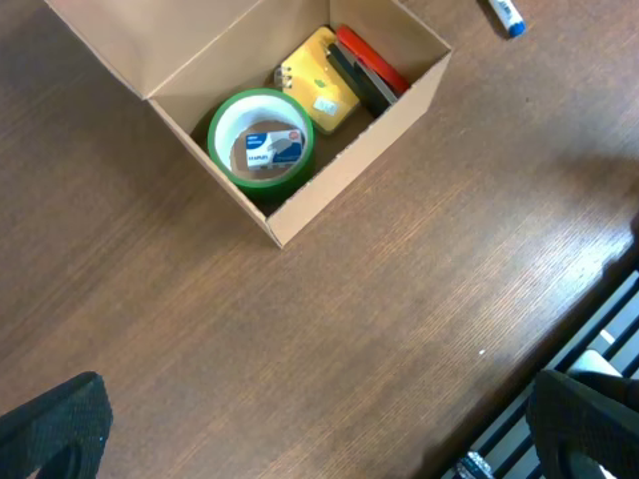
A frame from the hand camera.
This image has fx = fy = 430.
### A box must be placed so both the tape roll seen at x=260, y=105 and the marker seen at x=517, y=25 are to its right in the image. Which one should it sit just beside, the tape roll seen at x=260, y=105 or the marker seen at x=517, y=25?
the tape roll

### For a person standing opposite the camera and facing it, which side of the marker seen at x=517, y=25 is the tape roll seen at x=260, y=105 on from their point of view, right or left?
right

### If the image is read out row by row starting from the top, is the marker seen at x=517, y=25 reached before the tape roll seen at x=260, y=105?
yes

